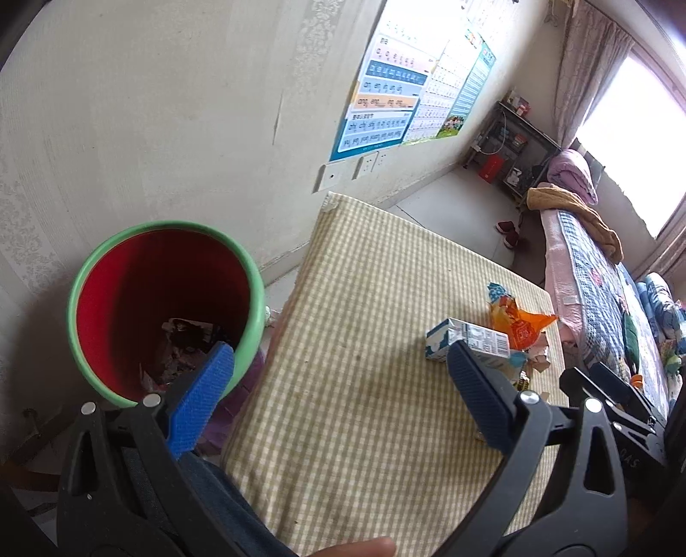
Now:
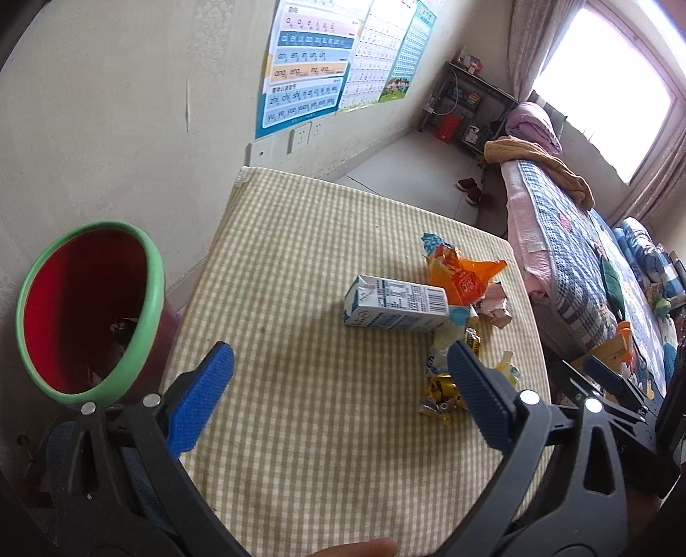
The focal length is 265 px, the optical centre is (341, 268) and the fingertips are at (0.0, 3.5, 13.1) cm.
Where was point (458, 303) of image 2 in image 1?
[515, 348]
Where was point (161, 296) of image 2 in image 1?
[264, 314]
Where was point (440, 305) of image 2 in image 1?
[504, 348]
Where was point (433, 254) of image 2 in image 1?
[497, 302]
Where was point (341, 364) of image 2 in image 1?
[421, 393]
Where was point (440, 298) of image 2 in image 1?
[504, 343]
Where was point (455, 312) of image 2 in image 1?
[514, 356]
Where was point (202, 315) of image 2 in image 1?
[300, 338]
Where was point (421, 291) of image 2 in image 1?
[492, 335]
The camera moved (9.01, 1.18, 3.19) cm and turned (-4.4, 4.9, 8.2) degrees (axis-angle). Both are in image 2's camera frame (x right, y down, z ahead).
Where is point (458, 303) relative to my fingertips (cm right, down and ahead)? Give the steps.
Match in image 1: (515, 348)
Lens distortion: too large to triangulate
Depth by eye ≈ 31.4 cm
Right of the camera ≈ 15.0 cm
Down from the camera ≈ 4.5 cm
Offset = (right, down, depth) − fingertips = (15.0, 4.5, 31.4) − (0.0, 3.5, 13.1) = (15.0, 1.0, 18.3) cm
Would the fingertips close on that exact spot? no
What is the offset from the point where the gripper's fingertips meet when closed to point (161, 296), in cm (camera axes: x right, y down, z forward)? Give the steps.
Match in image 1: (264, 314)
Lens distortion: too large to triangulate
Depth by eye ≈ 22.5 cm
Right of the camera ≈ -18.6 cm
Down from the camera ≈ 2.9 cm
Offset = (right, down, depth) − fingertips = (-18.6, 2.9, 22.5) − (0.0, 3.5, 13.1) = (-18.6, -0.6, 9.4) cm
Would the fingertips close on that exact spot? no
